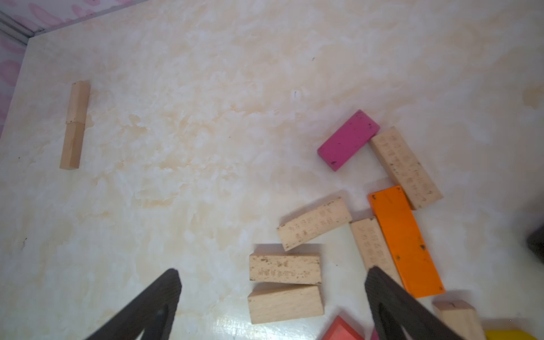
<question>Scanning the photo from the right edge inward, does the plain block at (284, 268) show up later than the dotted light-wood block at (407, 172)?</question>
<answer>yes</answer>
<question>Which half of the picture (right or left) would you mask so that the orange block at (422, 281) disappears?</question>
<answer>right</answer>
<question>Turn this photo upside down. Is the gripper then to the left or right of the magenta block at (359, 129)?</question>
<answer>right</answer>
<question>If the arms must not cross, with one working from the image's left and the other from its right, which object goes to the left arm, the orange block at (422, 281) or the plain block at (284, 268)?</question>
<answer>the plain block</answer>
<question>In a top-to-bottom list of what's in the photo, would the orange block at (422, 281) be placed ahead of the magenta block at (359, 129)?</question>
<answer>no</answer>
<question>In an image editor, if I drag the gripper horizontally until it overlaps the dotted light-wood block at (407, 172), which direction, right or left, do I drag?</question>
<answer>right</answer>
